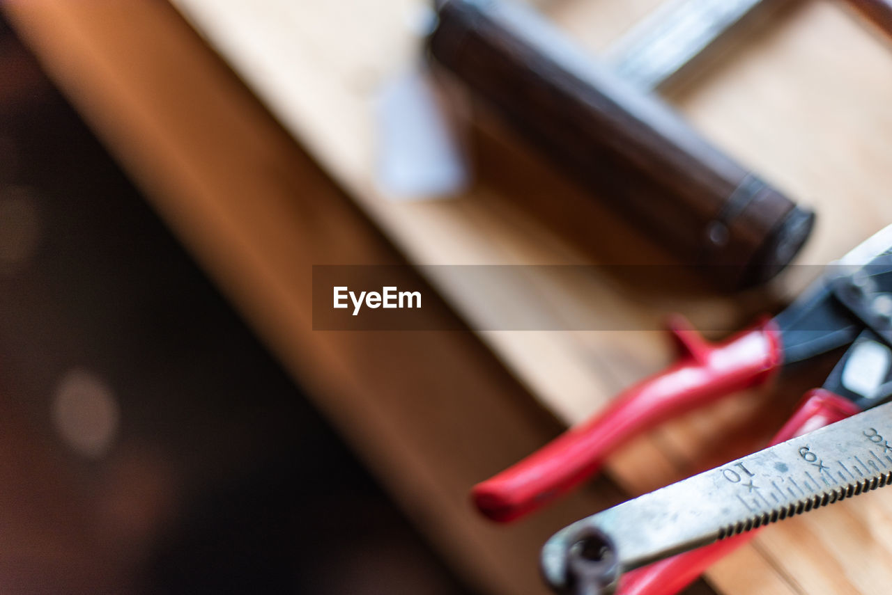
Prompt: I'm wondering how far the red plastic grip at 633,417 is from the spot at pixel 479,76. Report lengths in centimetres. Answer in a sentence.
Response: The spot at pixel 479,76 and the red plastic grip at 633,417 are 14.0 centimetres apart.

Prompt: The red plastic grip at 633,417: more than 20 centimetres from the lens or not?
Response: Yes.

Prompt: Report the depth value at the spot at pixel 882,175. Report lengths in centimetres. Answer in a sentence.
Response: The z-distance from the camera to the spot at pixel 882,175 is 33.8 centimetres.

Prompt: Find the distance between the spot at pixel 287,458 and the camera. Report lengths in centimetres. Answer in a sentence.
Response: The depth of the spot at pixel 287,458 is 41.6 centimetres.

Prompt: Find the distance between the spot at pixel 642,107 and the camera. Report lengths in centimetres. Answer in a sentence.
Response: The camera sees the spot at pixel 642,107 at a depth of 31.8 centimetres.

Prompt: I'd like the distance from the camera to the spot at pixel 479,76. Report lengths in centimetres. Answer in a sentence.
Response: The spot at pixel 479,76 has a depth from the camera of 33.9 centimetres.

